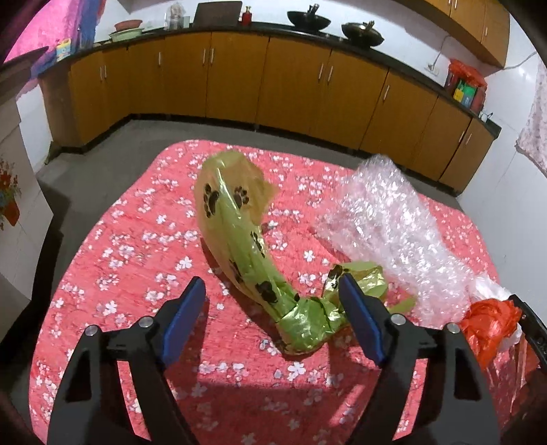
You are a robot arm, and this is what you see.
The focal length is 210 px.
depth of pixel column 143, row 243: 0.151 m
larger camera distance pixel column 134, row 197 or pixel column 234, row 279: pixel column 134, row 197
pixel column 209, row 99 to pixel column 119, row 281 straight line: 1.502 m
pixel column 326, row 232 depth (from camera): 0.186 m
